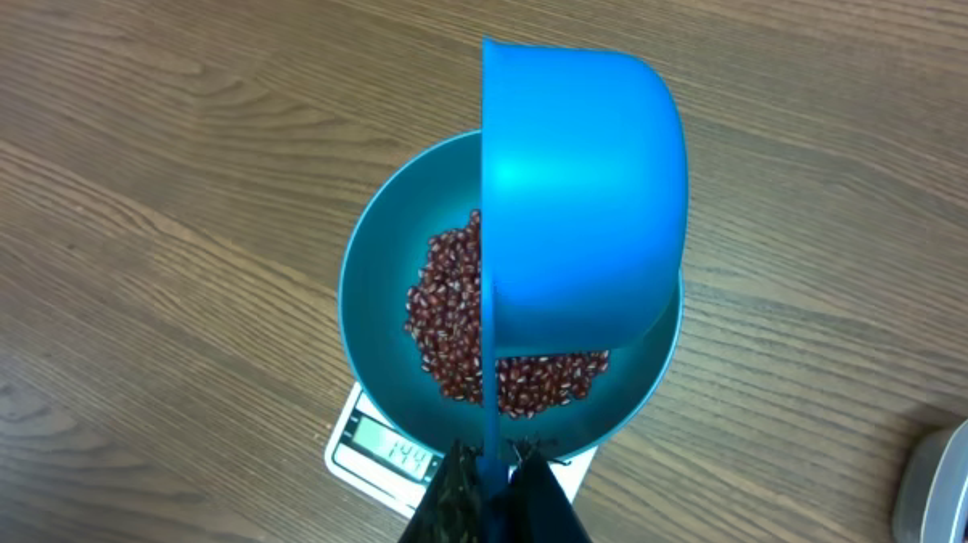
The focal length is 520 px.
What distance along the pointing axis separates the jaws from the bowl at (426, 198)? Round it. -> 22 cm more.
What's the sideways correction so the jaws line up with the bowl at (426, 198)? Round it. -> From here, 5 cm to the left.
